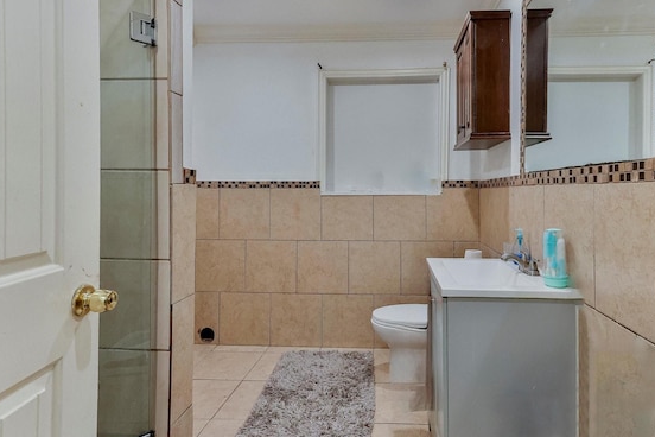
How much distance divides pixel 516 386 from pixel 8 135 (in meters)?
1.47

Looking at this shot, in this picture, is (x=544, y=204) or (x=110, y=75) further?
(x=544, y=204)

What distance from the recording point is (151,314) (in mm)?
1354

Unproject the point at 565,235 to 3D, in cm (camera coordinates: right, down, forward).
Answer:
(87, 6, 137)

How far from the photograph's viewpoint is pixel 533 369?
126 cm

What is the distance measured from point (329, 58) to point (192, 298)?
2.14m

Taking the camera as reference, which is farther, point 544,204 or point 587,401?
point 544,204

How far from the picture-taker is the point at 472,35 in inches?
78.8

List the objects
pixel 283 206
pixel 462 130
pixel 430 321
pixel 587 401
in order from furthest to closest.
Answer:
pixel 283 206 > pixel 462 130 > pixel 430 321 > pixel 587 401

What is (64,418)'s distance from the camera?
78cm

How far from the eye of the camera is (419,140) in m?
2.94

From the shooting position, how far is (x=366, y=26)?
2796 mm

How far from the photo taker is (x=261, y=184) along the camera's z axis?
3001mm

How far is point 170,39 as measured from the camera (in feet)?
4.30

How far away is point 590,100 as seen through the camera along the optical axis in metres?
1.25

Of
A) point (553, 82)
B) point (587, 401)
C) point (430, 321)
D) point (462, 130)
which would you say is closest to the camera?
point (587, 401)

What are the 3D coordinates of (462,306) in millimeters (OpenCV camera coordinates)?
(456, 297, 1284)

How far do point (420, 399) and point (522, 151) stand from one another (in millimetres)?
1470

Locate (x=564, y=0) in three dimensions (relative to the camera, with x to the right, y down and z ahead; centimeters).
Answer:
(93, -85, 142)

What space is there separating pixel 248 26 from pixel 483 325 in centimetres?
268

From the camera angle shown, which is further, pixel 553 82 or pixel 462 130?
pixel 462 130

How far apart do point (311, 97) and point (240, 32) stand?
0.74 meters

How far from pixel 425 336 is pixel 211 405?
1271mm
